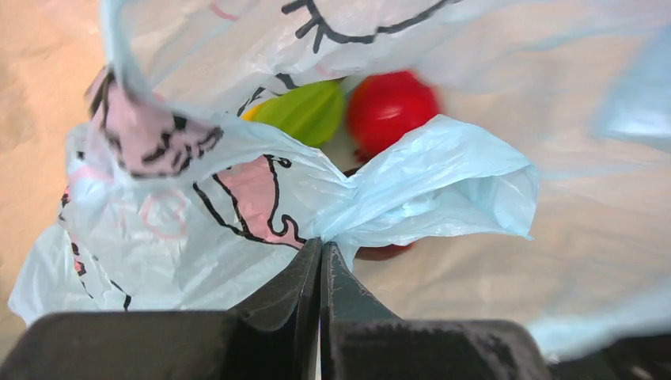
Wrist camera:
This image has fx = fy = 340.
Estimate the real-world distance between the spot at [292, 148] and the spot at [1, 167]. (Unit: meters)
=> 0.296 meters
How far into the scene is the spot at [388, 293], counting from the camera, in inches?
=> 12.5 inches
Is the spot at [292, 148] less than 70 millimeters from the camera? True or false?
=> false
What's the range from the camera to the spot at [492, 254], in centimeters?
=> 32.7 centimeters
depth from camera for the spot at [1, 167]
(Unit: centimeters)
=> 28.5 centimeters
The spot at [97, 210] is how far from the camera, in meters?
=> 0.168 meters
